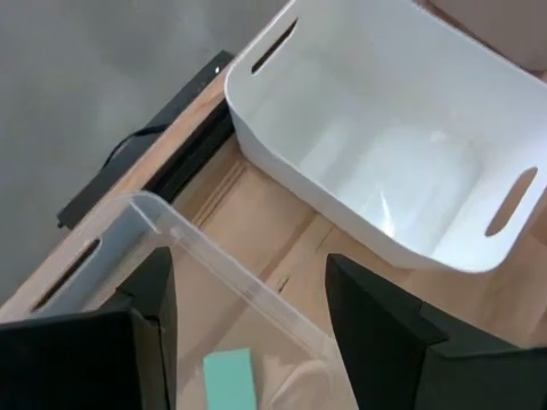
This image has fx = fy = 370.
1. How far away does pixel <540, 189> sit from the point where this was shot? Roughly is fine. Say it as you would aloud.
nine inches
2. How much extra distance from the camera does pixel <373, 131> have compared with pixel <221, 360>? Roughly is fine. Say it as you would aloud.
three inches
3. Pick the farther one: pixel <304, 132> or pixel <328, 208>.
pixel <304, 132>
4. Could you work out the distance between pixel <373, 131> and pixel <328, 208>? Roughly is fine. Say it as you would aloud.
four inches
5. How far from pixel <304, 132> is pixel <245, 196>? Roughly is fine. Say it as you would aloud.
three inches
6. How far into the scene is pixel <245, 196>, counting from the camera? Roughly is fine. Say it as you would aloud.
twelve inches
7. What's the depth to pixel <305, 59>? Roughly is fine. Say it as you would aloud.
thirteen inches
